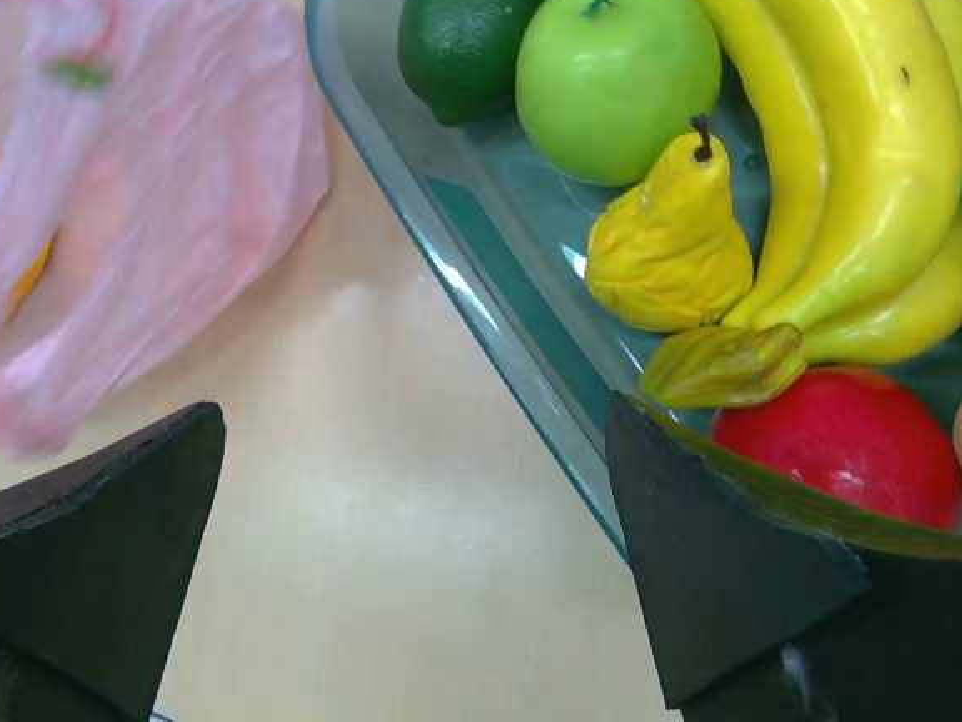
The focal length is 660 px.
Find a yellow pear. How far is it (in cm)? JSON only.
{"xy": [674, 247], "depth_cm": 23.4}
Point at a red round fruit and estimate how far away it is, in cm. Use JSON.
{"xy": [849, 442], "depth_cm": 20.2}
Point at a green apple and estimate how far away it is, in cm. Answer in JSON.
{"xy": [619, 75], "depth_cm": 23.5}
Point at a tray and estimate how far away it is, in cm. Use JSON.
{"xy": [449, 239], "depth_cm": 24.9}
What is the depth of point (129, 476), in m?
0.103
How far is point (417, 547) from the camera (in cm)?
33.4
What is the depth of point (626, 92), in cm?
23.6
